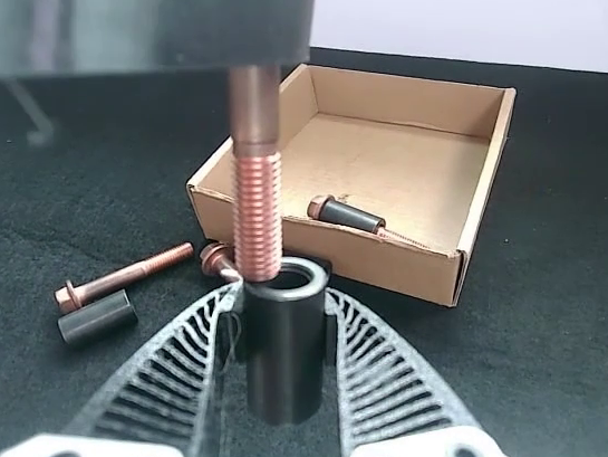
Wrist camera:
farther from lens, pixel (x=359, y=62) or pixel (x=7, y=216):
Pixel (x=359, y=62)
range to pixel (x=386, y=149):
36.9cm
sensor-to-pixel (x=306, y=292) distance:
11.5cm
